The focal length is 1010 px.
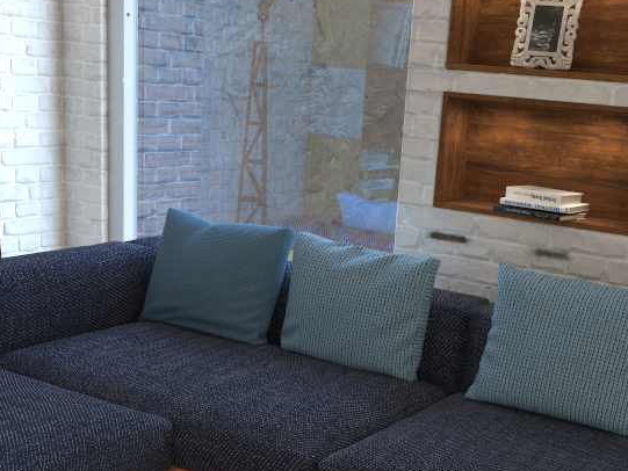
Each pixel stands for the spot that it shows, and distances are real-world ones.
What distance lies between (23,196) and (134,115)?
0.58m

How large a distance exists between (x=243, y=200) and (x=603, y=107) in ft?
5.42

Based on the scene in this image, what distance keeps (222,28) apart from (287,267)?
1.17 m

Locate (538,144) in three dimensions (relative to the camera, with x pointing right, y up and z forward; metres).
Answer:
(0.74, 0.30, 3.35)

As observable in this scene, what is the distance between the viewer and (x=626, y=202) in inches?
126

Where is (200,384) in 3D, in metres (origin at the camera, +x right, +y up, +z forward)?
(-0.32, -0.42, 2.87)

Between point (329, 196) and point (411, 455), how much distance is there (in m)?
1.69

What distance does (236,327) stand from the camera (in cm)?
334

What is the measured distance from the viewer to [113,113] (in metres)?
4.48

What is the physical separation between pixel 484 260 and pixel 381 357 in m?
0.52

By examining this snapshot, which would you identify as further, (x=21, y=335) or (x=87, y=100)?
(x=87, y=100)

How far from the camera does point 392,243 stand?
3814mm

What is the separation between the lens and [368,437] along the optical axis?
257 cm

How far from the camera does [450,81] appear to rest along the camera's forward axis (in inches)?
131

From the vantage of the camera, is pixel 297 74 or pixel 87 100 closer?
pixel 297 74

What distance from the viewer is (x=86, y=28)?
4465mm

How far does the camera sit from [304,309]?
3.22 metres

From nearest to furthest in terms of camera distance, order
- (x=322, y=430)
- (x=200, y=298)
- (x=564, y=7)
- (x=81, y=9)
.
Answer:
(x=322, y=430)
(x=564, y=7)
(x=200, y=298)
(x=81, y=9)

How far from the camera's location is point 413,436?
8.31 ft

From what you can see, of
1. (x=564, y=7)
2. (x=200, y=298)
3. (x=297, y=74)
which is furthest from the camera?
(x=297, y=74)

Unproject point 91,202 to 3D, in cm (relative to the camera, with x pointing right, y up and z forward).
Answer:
(-97, 13, 457)

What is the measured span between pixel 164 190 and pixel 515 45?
180cm
